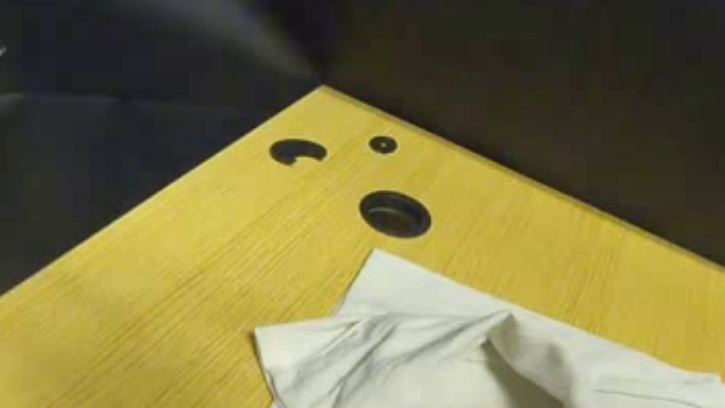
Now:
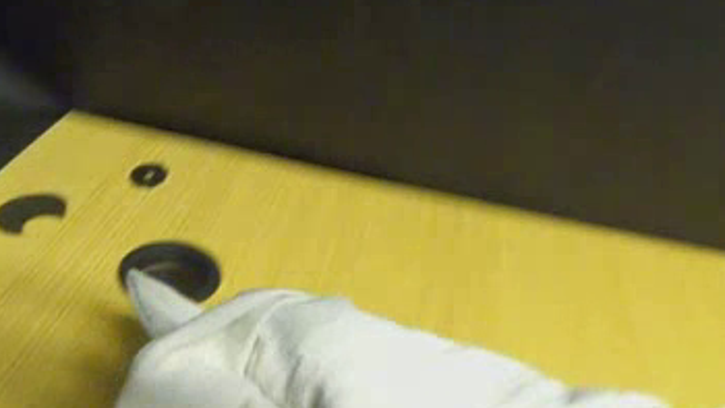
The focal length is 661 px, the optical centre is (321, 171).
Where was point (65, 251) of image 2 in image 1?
[319, 186]
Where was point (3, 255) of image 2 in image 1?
[272, 180]
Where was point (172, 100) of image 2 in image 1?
[405, 94]
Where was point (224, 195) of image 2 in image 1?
[436, 171]
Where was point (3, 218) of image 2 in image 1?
[276, 152]
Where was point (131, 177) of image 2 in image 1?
[370, 143]
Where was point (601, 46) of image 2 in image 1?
[721, 117]
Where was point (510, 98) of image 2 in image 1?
[653, 141]
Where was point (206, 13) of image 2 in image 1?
[463, 41]
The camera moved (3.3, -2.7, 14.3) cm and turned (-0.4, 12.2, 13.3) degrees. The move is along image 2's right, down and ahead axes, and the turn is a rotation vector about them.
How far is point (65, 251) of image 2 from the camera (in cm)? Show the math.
Match in image 1: (319, 186)
Lens distortion: too large to triangulate
Depth ≈ 33.6 cm
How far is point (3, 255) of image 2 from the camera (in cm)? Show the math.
Match in image 1: (272, 180)
Lens distortion: too large to triangulate
Depth ≈ 32.6 cm
